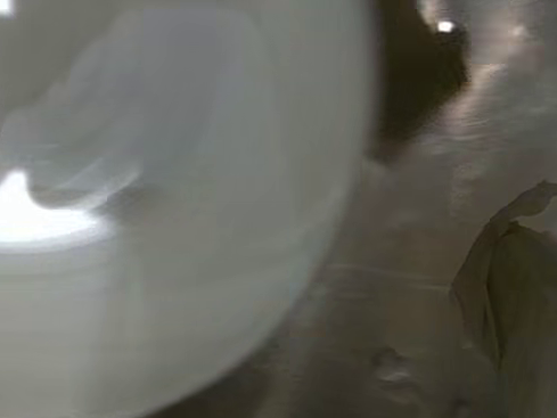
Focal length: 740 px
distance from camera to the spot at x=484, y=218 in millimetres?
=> Approximately 165 mm.
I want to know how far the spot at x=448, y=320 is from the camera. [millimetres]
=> Approximately 180 mm.
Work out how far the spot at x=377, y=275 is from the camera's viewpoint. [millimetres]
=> Approximately 171 mm.
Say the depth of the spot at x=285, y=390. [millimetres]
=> Approximately 188 mm.
